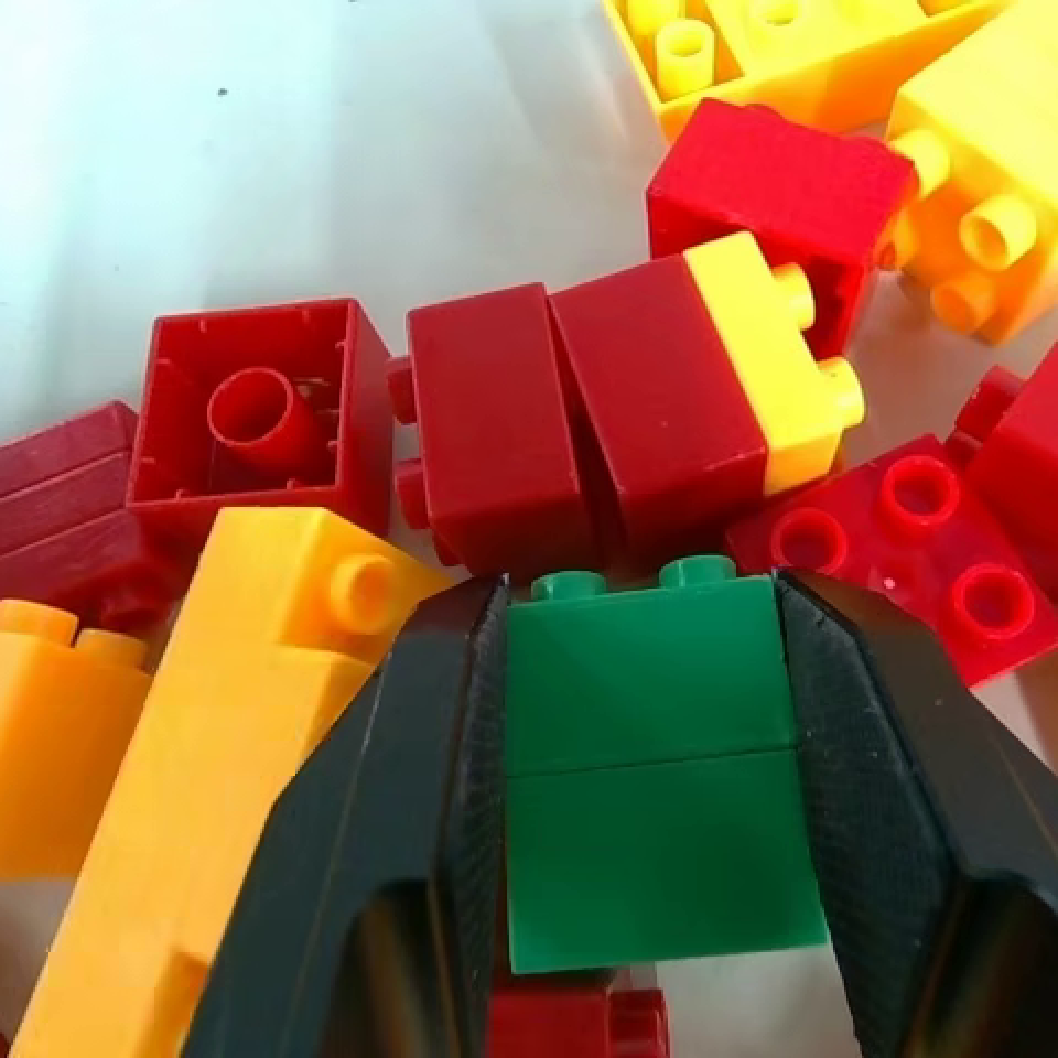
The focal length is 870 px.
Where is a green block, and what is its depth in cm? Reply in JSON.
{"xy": [649, 860], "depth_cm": 8.6}
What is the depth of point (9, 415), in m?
0.14
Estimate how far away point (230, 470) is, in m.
0.12
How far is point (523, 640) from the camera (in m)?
0.09
